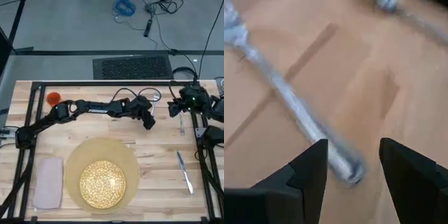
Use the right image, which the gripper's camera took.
**Advance the TCP 9.3 cm along its approach direction: would it remain short of the steel fork at (281, 87)? Yes or no?**
no

**Compared with the jaws, is the steel fork at (281, 87) on the left or the right?**
left

**The steel fork at (281, 87) relative to the end effector axis, up/down, as seen from the wrist camera in centimeters? Use signs: + is up.**
+2.5

